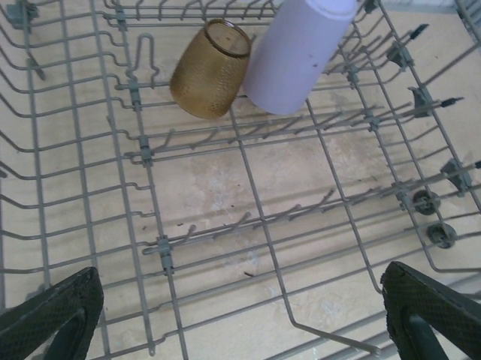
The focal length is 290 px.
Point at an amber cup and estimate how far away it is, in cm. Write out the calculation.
Pixel: (206, 82)
Edges: (190, 113), (234, 25)
Size in pixels = √((234 − 190)² + (113 − 25)²) = 98 px
Actual size ≈ 9.7 cm
Depth = focal length × actual size ÷ size in pixels = 290 × 9.7 ÷ 98 = 28.7 cm
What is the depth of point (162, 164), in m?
0.350
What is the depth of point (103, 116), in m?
0.351
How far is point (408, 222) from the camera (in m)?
0.409
